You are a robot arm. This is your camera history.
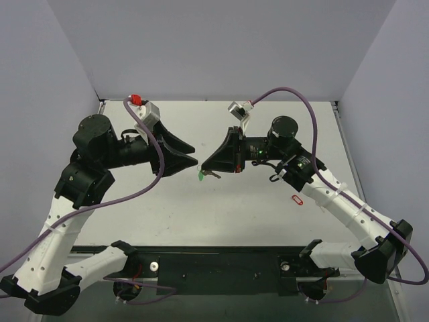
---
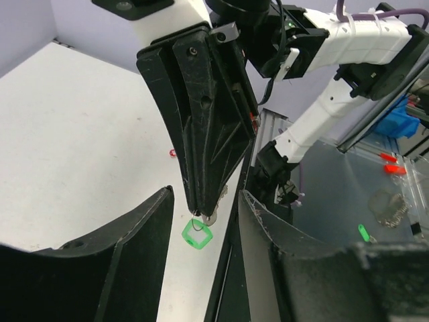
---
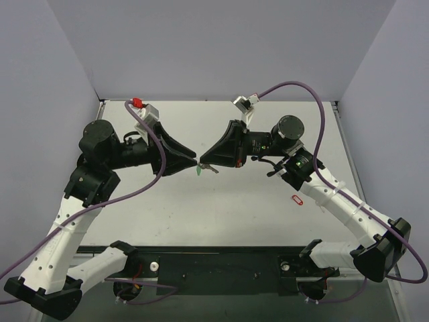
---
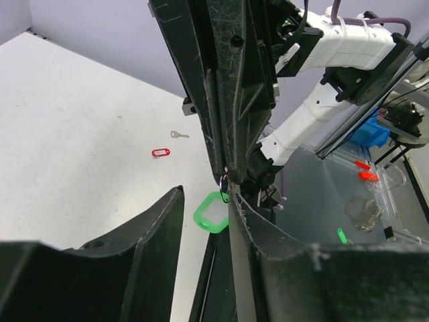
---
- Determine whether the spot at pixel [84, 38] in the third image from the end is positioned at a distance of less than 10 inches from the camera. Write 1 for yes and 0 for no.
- 0
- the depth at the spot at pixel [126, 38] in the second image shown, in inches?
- That's 32.5 inches.
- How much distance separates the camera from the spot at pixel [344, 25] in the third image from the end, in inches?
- Somewhere near 12.6 inches.
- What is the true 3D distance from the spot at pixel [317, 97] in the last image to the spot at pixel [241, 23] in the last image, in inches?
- They're about 15.7 inches apart.
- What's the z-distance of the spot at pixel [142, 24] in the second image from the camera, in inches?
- That's 7.4 inches.
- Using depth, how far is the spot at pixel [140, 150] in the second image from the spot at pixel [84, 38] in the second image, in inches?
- Best guess: 19.1 inches.
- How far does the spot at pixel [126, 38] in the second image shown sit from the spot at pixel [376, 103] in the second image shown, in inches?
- It's about 30.7 inches.
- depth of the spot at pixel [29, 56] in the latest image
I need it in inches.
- I'd estimate 29.1 inches.
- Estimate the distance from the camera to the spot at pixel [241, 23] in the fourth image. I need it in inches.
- Maybe 5.9 inches.
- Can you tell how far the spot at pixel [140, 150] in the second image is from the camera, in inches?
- Maybe 26.9 inches.
